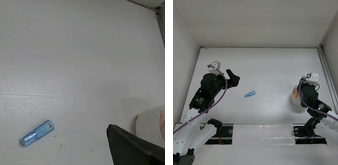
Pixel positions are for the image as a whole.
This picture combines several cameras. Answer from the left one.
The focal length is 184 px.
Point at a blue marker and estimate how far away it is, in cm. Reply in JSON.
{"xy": [36, 133], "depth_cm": 39.6}
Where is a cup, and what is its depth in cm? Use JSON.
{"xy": [155, 127], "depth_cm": 48.2}
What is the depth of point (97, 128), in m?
0.495
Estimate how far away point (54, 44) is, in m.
0.491
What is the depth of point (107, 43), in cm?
59.3
